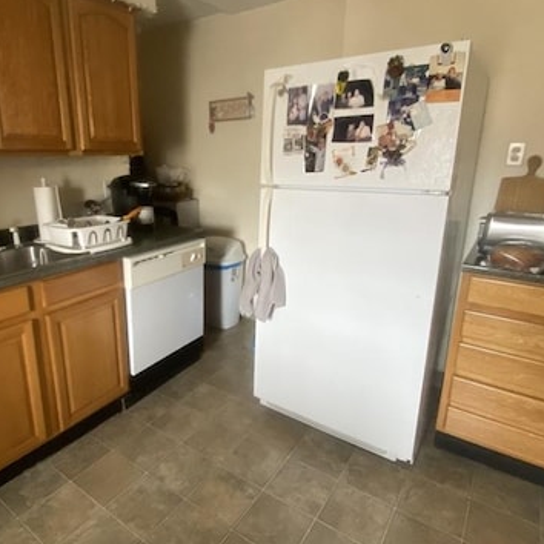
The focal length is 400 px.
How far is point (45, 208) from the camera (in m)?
2.078
